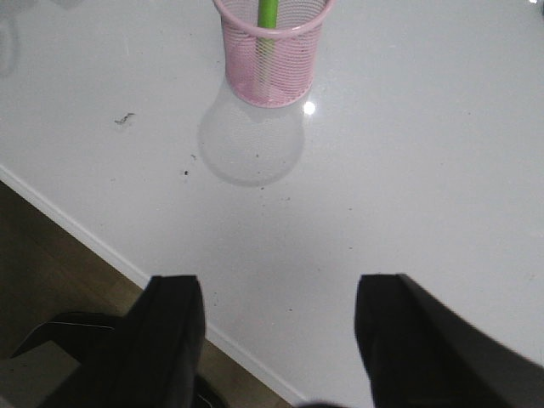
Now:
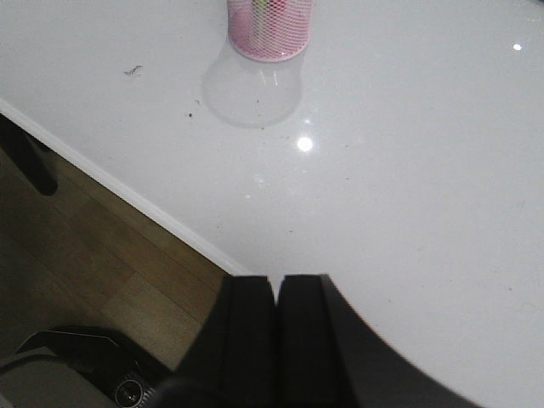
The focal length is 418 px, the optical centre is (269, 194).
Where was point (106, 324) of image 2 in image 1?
[110, 310]
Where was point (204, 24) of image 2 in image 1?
[200, 60]
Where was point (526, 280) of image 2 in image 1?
hidden
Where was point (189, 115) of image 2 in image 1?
[185, 172]
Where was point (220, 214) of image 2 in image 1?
[218, 290]
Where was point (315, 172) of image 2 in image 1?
[318, 240]
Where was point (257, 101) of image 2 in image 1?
[257, 155]
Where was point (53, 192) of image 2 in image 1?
hidden
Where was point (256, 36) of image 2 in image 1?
[256, 85]
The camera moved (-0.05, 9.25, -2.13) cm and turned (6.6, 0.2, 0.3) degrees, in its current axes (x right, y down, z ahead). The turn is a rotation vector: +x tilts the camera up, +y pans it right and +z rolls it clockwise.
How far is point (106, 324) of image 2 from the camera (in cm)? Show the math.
Match in image 1: (110, 310)
Lens distortion: small
Without the rotation = (110, 310) rotated by (-6.6, -0.2, -0.3) degrees = (103, 365)
Disparity in y = 365 - 324 = 41 px
Pixels from centre = 365 - 194 = 171 px
Depth = (focal length × move down - pixels from centre × move ahead) / disparity = (418 × 9.25 - 171 × (-2.13)) / 41 = (3866.5 - (-364.23)) / 41 = 4230.73 / 41 = 103.2 cm
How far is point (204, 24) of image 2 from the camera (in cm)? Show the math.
Match in image 1: (200, 60)
Lens distortion: small
Without the rotation = (200, 60) rotated by (-6.6, -0.2, -0.3) degrees = (200, 112)
Disparity in y = 112 - 24 = 88 px
Pixels from centre = 112 - 194 = -82 px
Depth = (focal length × move down - pixels from centre × move ahead) / disparity = (418 × 9.25 - (-82) × (-2.13)) / 88 = (3866.5 - 174.66) / 88 = 3691.84 / 88 = 42.0 cm
